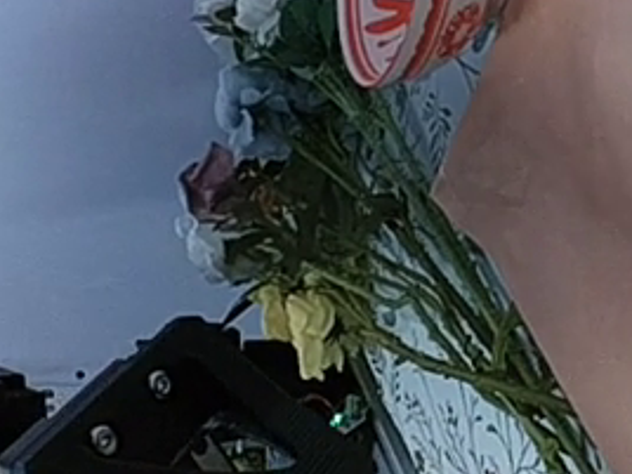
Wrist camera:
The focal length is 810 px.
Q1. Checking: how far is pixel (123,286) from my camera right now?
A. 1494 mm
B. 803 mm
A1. B.

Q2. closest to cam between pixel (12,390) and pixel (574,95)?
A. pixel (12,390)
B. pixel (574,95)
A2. B.

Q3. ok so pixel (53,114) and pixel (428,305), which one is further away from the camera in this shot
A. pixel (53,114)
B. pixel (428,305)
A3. A.

